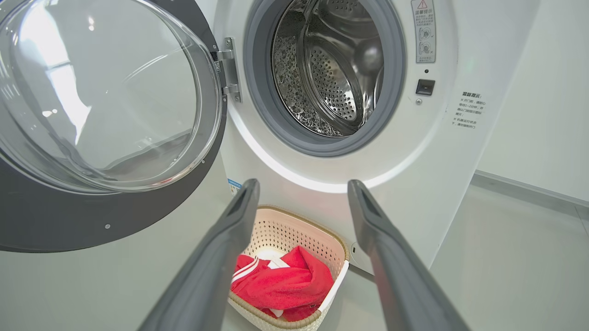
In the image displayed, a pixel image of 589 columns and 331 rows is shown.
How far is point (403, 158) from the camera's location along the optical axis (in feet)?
1.233

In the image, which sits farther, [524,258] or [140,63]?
[524,258]

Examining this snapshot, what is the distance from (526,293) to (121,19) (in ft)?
3.181

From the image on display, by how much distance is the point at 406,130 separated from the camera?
1.167 feet

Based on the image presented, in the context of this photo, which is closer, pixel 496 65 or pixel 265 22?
pixel 496 65

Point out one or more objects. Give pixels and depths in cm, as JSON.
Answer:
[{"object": "white wall", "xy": [542, 115], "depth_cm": 64.0}]

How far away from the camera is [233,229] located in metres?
0.078

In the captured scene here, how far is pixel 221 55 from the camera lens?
45.8cm

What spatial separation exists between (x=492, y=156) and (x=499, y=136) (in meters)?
0.074

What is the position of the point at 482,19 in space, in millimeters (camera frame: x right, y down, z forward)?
(211, -186, 240)

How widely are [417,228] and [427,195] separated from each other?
0.074 metres

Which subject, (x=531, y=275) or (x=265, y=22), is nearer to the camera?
(x=265, y=22)

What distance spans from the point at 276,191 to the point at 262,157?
0.094 m

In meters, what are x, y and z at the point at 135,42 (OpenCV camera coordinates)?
(-0.249, -0.222, 0.340)

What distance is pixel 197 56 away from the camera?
41.8 cm

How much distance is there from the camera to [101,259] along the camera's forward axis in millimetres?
612

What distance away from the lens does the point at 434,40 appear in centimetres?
28.3

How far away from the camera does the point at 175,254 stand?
2.065 ft
